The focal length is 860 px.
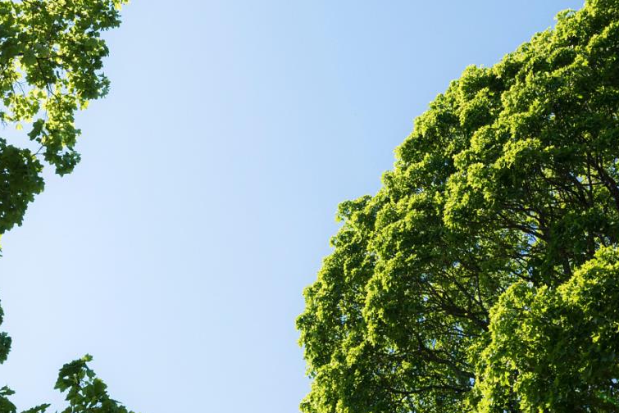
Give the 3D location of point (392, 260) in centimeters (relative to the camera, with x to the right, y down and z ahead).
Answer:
(165, 110, 1864)

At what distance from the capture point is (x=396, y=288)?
735 inches

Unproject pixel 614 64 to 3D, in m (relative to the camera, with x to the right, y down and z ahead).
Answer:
(5.60, -2.70, 17.24)

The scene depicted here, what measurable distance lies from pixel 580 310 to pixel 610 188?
166 inches

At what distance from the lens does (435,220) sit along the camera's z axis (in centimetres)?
1875

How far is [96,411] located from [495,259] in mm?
11561

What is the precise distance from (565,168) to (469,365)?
4.37 m

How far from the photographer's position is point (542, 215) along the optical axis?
17685mm

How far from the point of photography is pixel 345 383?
19305mm

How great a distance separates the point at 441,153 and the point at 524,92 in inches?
107

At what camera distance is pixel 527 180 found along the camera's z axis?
17.3m

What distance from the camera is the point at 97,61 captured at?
12.7 metres

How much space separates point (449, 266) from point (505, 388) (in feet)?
13.0

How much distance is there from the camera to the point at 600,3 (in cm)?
1852

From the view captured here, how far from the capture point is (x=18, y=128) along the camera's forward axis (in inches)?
516

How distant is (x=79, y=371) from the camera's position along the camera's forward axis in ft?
27.1

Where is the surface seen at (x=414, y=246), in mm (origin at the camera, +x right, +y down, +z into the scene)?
(2099, 801, 18658)

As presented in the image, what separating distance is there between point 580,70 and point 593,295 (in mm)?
5336
